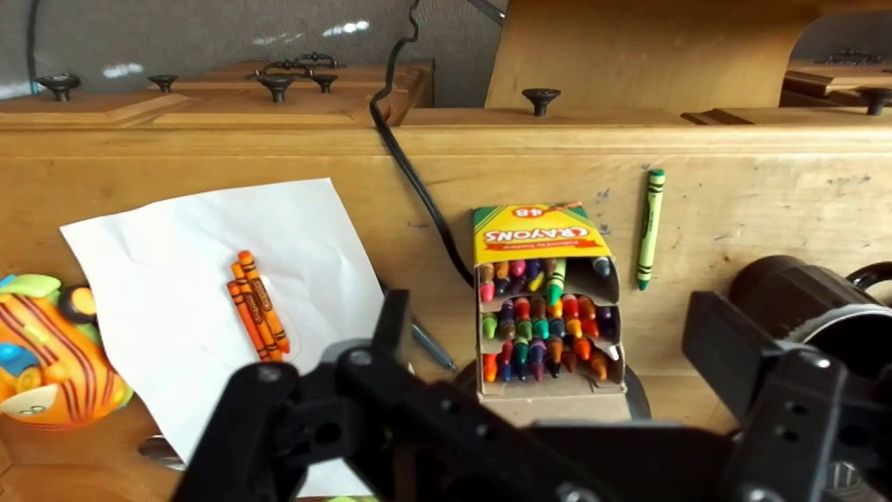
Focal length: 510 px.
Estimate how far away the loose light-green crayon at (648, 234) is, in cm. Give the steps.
Physical size ≈ 8.9 cm
Edge pixels: (641, 290), (657, 168)
Size in the image = √((657 - 641)² + (290 - 168)²) = 123 px
Depth = focal length × physical size / size in the image = 510 × 8.9 / 123 = 36.9 cm
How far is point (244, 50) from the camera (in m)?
1.027
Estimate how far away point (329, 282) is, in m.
0.361
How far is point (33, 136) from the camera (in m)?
0.348
